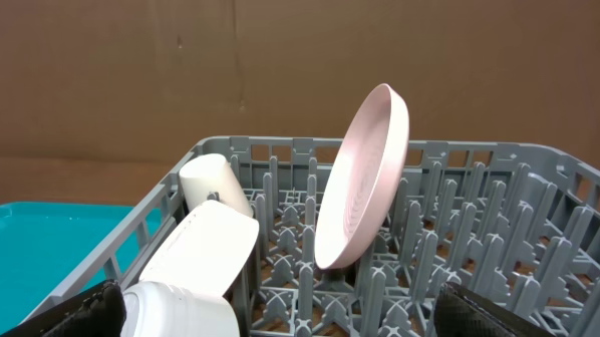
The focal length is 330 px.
Is the white cup at pixel (215, 181) sitting left or right of the fingertips?
[1] right
[2] left
2
tcp to the white-grey bowl at pixel (177, 321) along the approach axis, how far
[1] 4 cm
[2] 6 cm
1
Need to align with the white-grey bowl at pixel (177, 321): what's my horizontal and vertical correction?
[1] 5 cm right and 6 cm up
[2] 5 cm left and 6 cm down
[3] 5 cm right and 6 cm down
[4] 5 cm left and 6 cm up
2
Tell me how much farther the gripper must advance to line up with the white cup at pixel (215, 181).
[1] 56 cm
[2] 26 cm
[3] 12 cm
[4] 121 cm
2
